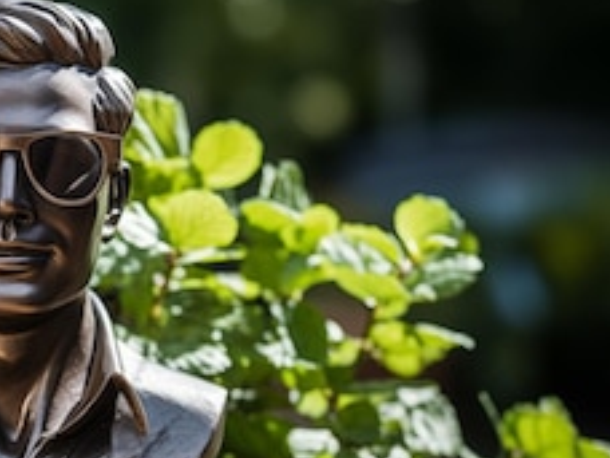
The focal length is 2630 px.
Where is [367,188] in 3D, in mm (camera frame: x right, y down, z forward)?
(660, -422, 27944)

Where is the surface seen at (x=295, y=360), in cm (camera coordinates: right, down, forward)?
(-2, 26, 529)

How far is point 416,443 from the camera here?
532 centimetres

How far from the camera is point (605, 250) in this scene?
20.5 m

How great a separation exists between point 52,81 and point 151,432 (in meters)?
0.65

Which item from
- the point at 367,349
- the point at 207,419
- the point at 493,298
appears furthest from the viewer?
the point at 493,298

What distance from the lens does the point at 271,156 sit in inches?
1298

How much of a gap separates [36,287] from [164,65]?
1046 inches

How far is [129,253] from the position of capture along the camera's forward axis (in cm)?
530

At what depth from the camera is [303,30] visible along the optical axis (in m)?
34.3

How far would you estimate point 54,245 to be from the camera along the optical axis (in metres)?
4.60

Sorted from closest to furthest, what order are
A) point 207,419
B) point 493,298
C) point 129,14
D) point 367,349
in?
point 207,419, point 367,349, point 493,298, point 129,14

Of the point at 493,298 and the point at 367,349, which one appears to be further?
the point at 493,298

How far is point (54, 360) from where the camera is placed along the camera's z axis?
15.5 feet

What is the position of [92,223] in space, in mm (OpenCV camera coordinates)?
(-375, -10, 4646)

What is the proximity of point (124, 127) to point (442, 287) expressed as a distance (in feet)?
2.84

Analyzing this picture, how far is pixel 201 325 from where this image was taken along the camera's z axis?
5.33 meters

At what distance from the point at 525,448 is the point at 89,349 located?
46.2 inches

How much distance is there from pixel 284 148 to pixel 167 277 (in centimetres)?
2932

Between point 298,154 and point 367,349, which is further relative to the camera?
point 298,154

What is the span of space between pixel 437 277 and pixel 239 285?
43 cm

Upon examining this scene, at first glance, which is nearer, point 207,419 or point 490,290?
point 207,419

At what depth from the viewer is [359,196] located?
2712cm
